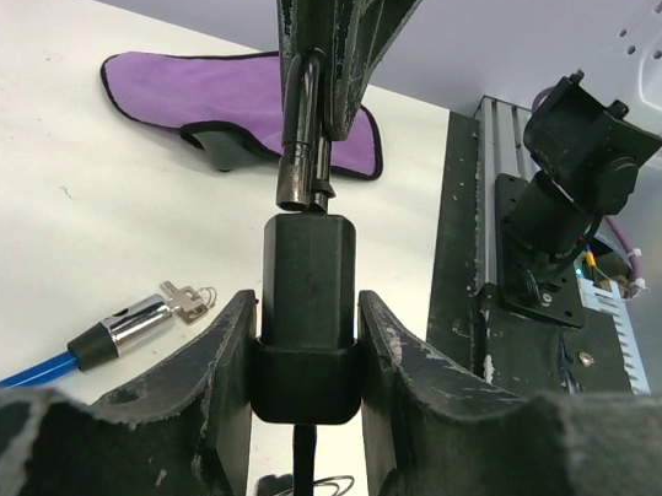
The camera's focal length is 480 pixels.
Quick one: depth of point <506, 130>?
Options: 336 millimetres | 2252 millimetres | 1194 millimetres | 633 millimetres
633 millimetres

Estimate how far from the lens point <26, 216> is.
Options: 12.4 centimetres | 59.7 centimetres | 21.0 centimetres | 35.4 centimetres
35.4 centimetres

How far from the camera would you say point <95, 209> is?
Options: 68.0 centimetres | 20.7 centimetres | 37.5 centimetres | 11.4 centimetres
37.5 centimetres

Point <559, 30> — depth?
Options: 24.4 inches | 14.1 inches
24.4 inches

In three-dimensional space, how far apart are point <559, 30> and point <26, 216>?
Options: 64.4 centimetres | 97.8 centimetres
64.4 centimetres

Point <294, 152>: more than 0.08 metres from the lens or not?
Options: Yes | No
Yes

